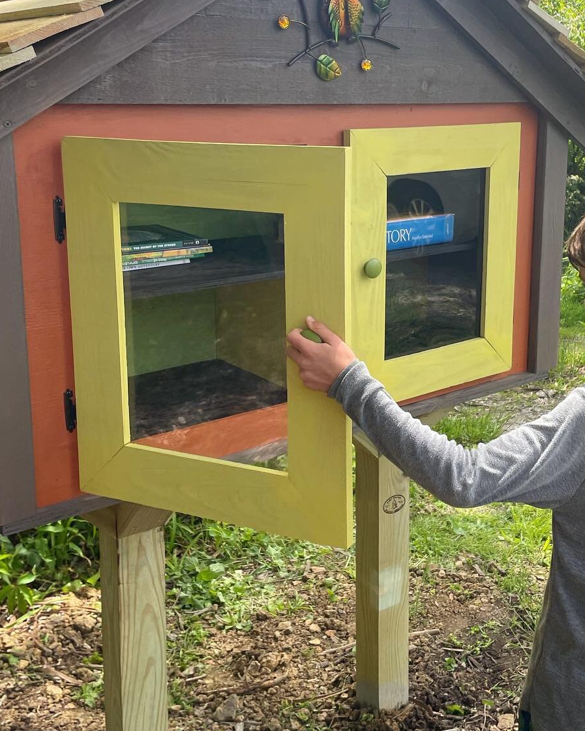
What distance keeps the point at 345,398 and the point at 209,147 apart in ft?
1.67

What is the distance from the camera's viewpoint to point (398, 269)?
224 cm

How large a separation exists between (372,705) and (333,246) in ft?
6.70

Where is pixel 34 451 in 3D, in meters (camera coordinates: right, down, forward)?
(-0.50, 0.16, 1.81)

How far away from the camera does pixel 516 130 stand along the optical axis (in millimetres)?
2394

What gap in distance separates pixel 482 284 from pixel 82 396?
3.76 feet

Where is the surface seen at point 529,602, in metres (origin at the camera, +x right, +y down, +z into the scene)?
(0.97, 0.97, 3.70)

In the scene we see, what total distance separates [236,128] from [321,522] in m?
0.86

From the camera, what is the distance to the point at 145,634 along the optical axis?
232 centimetres

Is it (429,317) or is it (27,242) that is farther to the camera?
(429,317)

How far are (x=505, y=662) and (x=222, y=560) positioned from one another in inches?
52.2

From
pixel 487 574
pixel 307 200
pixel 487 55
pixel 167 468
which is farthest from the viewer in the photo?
pixel 487 574

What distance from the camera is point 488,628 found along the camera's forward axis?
3.55 m

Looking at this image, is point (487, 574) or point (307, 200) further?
point (487, 574)

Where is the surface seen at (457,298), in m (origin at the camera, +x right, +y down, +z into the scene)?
(0.45, -0.18, 2.40)

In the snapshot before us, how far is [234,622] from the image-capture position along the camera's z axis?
11.9 ft

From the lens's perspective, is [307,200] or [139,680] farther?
[139,680]

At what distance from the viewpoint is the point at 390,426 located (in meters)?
1.50

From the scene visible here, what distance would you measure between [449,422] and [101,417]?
3.64 m

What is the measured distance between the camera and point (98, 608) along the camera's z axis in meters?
3.70

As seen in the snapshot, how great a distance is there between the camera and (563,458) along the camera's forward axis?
1449 millimetres

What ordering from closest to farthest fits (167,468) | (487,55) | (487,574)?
(167,468)
(487,55)
(487,574)

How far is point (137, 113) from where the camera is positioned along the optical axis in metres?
1.79
